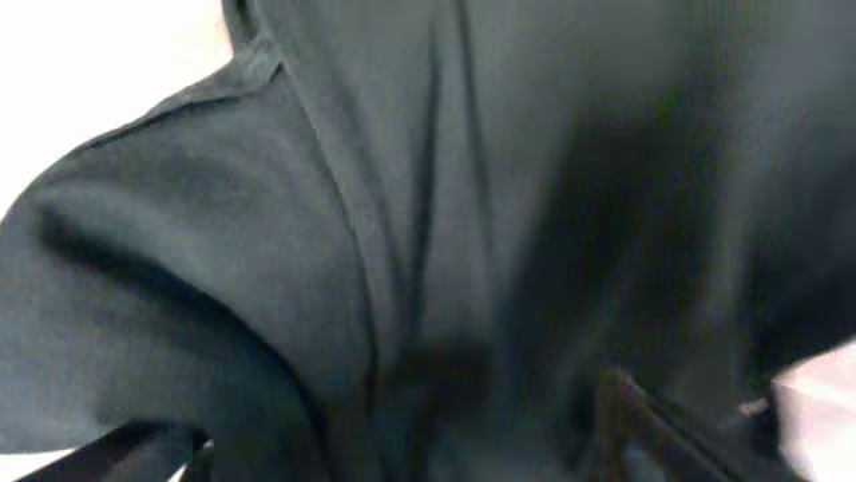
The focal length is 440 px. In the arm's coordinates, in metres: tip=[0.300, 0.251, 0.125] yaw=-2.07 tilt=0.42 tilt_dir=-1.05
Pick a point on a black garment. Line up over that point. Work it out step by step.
Black garment: pixel (483, 198)
Spot straight below the gripper: (380, 314)
Gap right in the image ~ 0.039 m
Gap up in the image ~ 0.045 m
Image right, in the arm's axes = (cos(yaw), sin(yaw)) = (cos(-2.07), sin(-2.07)) = (-0.479, -0.878)
Image up, in the arm's axes = (-sin(yaw), cos(yaw)) = (0.878, -0.479)
Move = gap right * image right + gap up * image up = 0.039 * (-0.479, -0.878) + 0.045 * (0.878, -0.479) = (0.021, -0.056) m
Target = tip + move = (0.300, 0.251) + (0.021, -0.056) = (0.321, 0.195) m
Length of the move = sqrt(0.021**2 + (-0.056)**2) = 0.060 m
Lined up before moving (within 0.02 m)? 0.060 >= 0.02, so no
